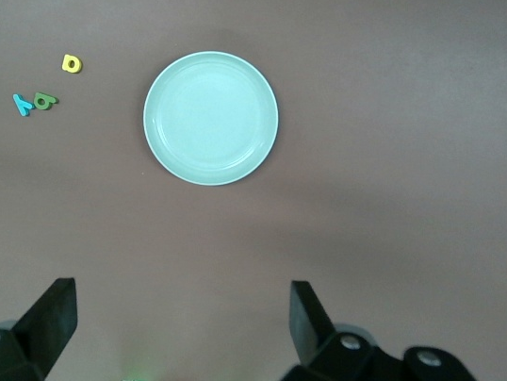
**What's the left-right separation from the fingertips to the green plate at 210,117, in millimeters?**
My estimate is 15mm to the right.

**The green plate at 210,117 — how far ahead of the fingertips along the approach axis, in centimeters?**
40.5cm more.

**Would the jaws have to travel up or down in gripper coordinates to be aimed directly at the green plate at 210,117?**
You'd move up.

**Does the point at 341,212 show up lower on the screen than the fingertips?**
No.

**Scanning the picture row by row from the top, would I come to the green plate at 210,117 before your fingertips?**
Yes.

